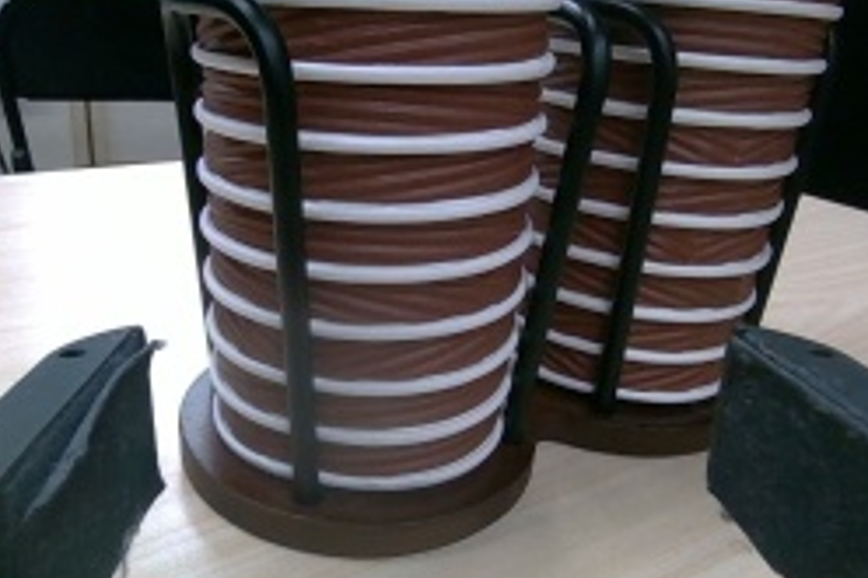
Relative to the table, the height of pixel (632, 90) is 10.9 centimetres.
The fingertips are 8.1 centimetres off the table.
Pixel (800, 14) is 13.0 centimetres above the table.
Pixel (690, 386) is 2.1 centimetres above the table.
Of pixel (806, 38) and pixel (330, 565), pixel (806, 38) is higher.
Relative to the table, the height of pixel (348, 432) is 3.1 centimetres.
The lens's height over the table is 13.6 centimetres.
